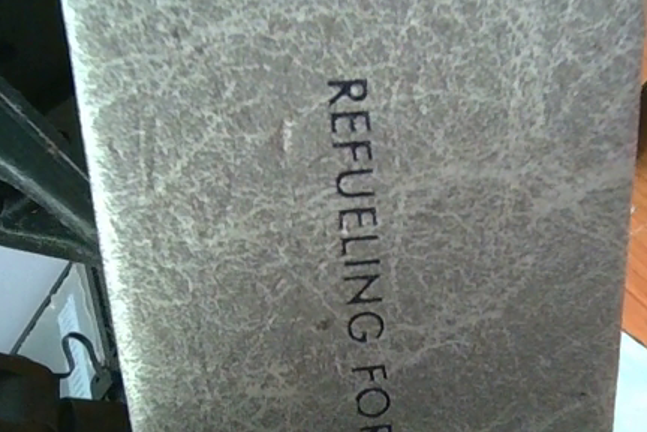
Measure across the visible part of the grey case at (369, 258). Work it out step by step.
Physical size ≈ 6.4 cm
Edge pixels: (104, 258), (623, 258)
Size in the image = 623 - 104 = 519 px
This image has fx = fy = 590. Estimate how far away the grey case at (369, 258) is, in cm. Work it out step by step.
Depth = focal length * physical size / size in the image = 590 * 6.4 / 519 = 7.3 cm
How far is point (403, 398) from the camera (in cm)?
7.7
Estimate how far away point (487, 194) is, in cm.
7.1
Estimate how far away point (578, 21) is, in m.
0.065
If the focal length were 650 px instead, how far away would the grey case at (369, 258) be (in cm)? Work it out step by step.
Depth = focal length * physical size / size in the image = 650 * 6.4 / 519 = 8.0 cm
